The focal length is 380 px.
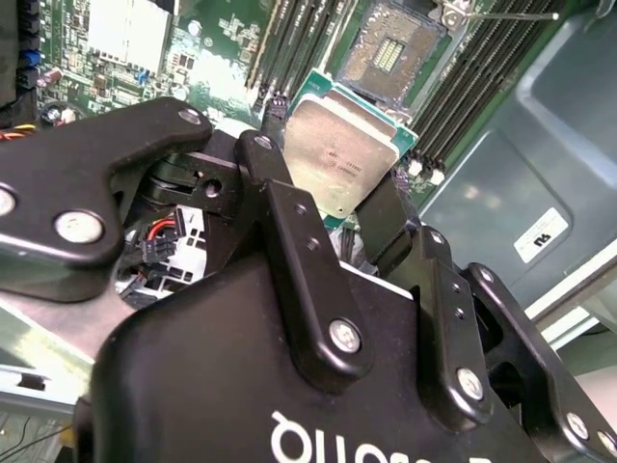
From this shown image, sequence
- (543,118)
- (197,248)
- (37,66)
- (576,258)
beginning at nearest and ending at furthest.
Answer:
(576,258) < (543,118) < (37,66) < (197,248)

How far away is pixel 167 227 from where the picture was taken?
29.8 centimetres

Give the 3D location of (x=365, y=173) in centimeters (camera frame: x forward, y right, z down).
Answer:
(15.0, 2.3, -2.2)

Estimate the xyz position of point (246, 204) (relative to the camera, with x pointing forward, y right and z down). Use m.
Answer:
(0.101, -0.016, -0.007)

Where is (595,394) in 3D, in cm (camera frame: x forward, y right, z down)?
(29.1, 22.3, 12.7)

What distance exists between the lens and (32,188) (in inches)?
2.41

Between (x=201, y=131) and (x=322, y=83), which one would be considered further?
(x=322, y=83)

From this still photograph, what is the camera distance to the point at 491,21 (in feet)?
0.765

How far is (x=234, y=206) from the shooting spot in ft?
0.375

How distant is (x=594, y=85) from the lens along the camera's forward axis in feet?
0.685

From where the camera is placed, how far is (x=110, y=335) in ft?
0.198

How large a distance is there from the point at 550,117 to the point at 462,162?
0.073 metres

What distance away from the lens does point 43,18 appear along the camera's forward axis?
23.8 centimetres

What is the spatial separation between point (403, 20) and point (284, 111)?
146mm

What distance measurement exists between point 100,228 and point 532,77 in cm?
28.4

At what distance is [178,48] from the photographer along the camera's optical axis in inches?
9.80

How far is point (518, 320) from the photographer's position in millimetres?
111

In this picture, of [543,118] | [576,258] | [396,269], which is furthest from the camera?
[543,118]

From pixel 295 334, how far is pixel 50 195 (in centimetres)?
4.7

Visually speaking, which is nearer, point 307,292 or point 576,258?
point 307,292

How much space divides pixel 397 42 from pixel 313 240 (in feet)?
0.681

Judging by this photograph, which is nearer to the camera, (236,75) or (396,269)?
(396,269)

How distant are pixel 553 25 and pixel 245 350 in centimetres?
28.2
